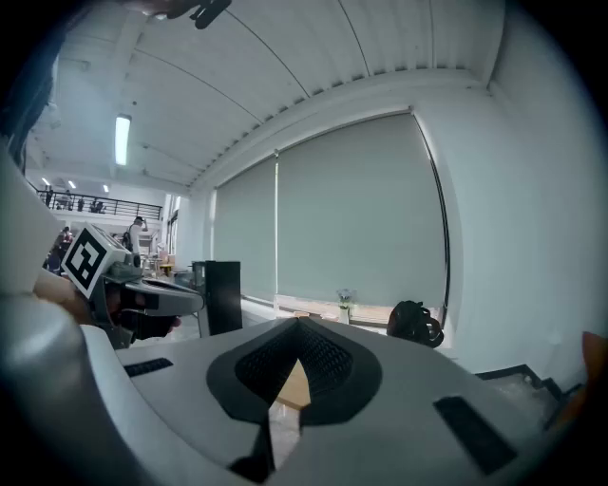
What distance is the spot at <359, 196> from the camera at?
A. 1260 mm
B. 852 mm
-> A
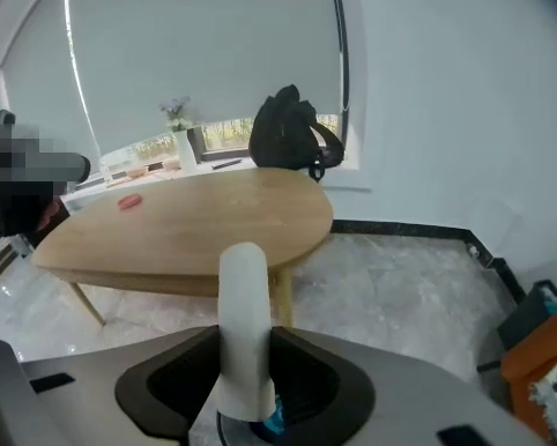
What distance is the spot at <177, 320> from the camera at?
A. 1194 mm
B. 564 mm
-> B
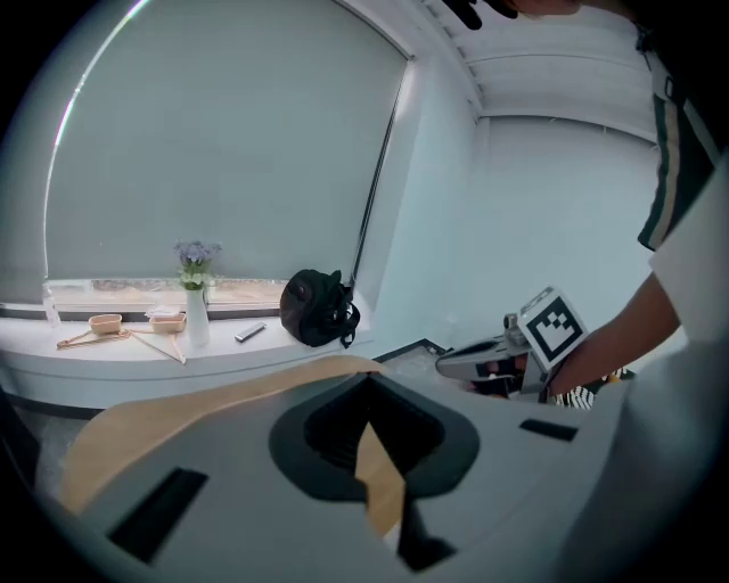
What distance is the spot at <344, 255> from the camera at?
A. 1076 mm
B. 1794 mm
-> A
